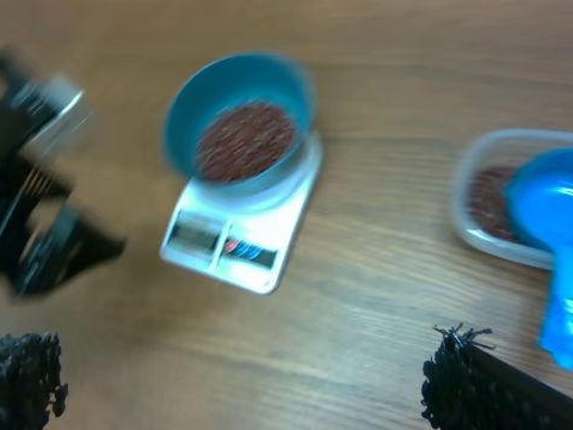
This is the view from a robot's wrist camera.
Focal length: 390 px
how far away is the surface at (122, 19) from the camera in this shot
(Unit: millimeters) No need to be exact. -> 686 millimeters
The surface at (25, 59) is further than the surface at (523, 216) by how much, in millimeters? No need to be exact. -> 380 millimeters
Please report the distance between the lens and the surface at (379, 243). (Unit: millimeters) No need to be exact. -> 428 millimeters
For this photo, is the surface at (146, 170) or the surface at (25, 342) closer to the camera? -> the surface at (25, 342)
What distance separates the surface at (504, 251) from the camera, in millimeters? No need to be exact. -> 331 millimeters
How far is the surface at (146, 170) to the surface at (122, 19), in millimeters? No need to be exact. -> 347 millimeters
